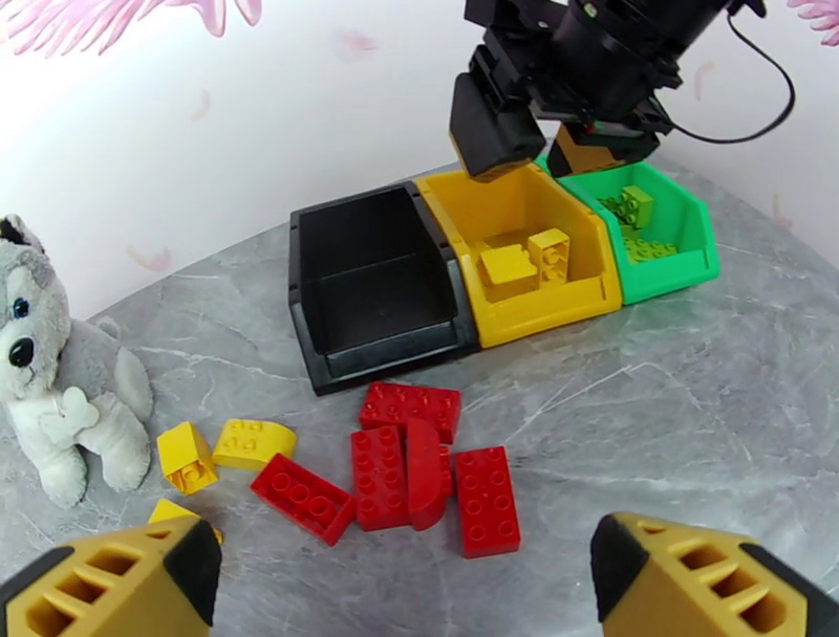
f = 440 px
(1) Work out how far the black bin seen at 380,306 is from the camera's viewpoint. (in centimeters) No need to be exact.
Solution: ~39cm
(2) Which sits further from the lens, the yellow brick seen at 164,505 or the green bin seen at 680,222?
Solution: the green bin
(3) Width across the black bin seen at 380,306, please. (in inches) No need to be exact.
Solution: ~5in
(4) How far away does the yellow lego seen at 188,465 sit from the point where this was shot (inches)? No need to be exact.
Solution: ~10in
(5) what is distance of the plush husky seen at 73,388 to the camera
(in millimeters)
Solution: ~244mm
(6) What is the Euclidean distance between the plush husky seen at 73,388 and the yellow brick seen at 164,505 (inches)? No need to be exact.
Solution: ~4in
